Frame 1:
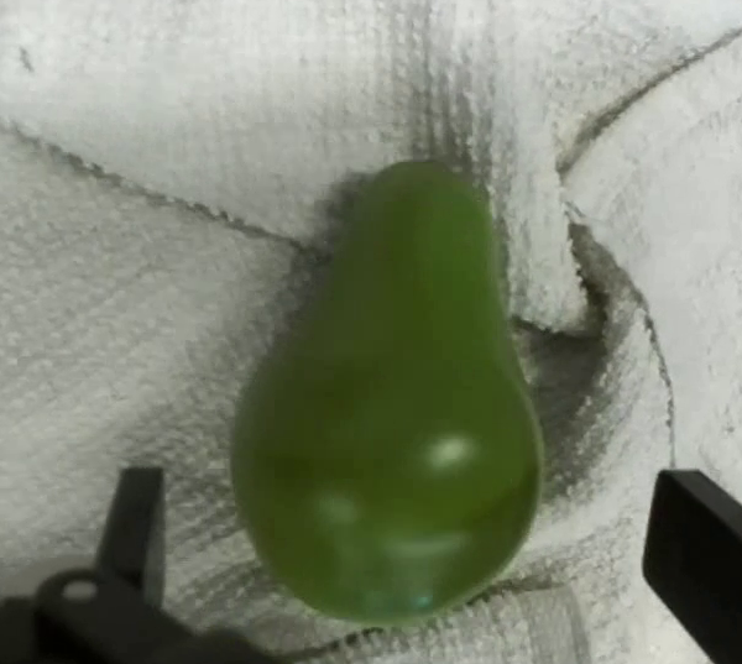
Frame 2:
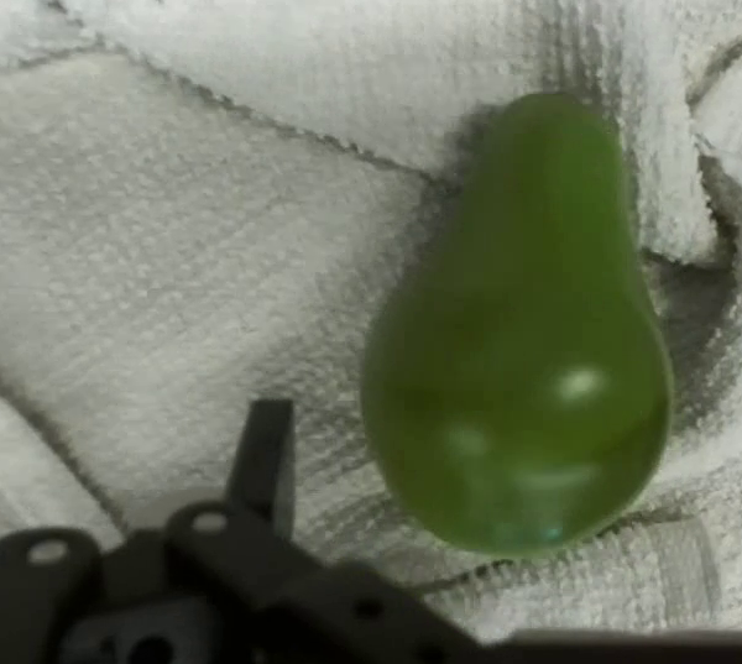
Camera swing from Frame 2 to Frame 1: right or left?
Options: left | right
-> right
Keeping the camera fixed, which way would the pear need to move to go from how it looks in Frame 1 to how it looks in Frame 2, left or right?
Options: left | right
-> right
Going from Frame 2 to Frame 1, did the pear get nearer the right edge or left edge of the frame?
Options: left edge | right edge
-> left edge
